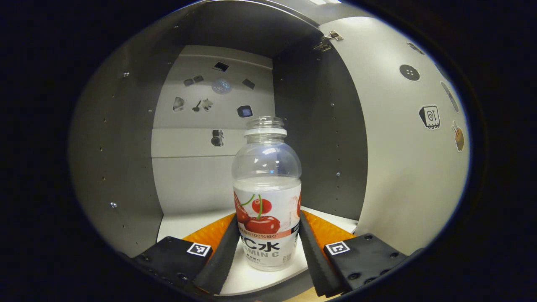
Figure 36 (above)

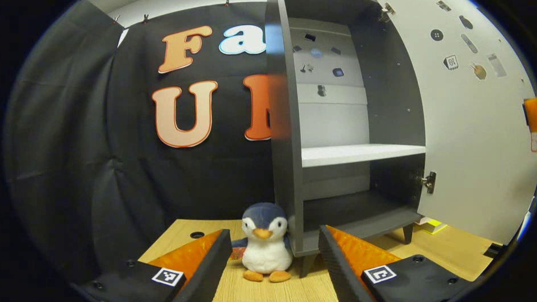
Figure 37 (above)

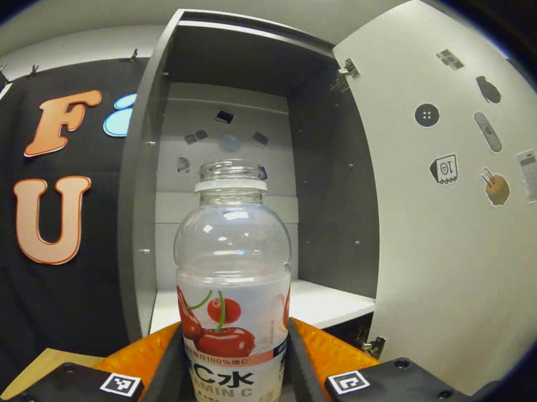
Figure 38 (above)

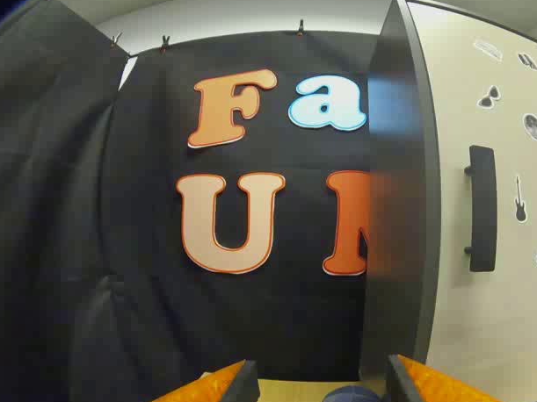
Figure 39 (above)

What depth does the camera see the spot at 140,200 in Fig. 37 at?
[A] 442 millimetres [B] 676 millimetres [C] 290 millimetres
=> [B] 676 millimetres
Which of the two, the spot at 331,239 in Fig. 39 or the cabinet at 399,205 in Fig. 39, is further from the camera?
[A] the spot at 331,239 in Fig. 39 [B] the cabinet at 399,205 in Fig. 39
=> [A] the spot at 331,239 in Fig. 39
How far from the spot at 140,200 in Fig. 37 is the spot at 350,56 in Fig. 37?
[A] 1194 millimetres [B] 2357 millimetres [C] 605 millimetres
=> [A] 1194 millimetres
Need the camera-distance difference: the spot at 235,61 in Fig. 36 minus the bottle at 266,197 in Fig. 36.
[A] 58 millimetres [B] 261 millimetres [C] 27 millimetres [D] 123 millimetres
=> [B] 261 millimetres
